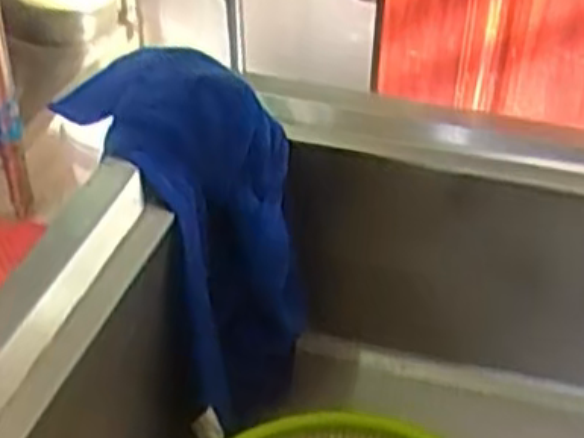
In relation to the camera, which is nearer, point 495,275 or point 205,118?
point 205,118

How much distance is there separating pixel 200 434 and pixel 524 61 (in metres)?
1.13

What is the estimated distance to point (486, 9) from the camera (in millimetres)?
1697

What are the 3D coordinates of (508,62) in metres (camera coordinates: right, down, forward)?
(0.393, -0.283, 1.763)

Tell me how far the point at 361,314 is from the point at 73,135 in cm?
87.6

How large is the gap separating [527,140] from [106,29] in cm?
135.9

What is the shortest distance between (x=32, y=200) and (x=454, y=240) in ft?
3.83

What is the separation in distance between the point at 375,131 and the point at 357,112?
0.088ft

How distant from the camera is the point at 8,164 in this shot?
190.4cm

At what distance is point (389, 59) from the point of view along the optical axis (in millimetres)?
1781

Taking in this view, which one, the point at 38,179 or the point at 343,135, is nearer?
the point at 343,135

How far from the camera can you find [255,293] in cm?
90.6

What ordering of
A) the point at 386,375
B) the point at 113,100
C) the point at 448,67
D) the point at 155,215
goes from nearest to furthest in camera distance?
the point at 155,215, the point at 113,100, the point at 386,375, the point at 448,67

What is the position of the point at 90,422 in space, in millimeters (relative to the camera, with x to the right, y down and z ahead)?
(-198, 200, 960)

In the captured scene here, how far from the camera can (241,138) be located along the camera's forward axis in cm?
84.7

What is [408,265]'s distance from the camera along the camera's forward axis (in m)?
1.06

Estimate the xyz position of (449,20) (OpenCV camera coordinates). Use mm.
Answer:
(278, -350, 1723)

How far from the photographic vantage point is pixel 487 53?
1745 millimetres

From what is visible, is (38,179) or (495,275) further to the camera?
(38,179)

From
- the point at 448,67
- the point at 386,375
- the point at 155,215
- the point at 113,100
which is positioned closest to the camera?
the point at 155,215

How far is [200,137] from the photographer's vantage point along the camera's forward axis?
2.761 ft

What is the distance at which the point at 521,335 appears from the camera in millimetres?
1022

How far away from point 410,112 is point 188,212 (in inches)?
8.75
